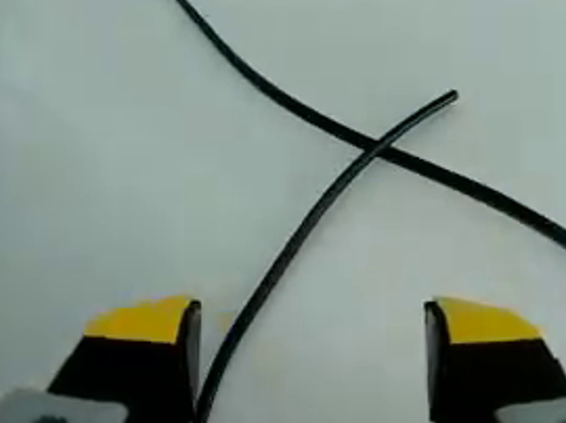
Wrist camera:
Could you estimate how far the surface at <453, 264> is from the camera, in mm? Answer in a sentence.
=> Along the camera's viewing axis, the surface at <453, 264> is 211 mm out.
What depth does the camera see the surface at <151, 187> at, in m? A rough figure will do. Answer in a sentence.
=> The surface at <151, 187> has a depth from the camera of 0.26 m.
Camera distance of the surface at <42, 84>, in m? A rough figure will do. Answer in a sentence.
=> The camera is separated from the surface at <42, 84> by 0.32 m.
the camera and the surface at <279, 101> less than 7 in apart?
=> No.
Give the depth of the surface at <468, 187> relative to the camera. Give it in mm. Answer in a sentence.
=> The surface at <468, 187> appears at a camera distance of 227 mm.
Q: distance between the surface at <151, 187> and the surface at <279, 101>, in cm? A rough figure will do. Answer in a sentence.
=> The distance from the surface at <151, 187> to the surface at <279, 101> is 10 cm.
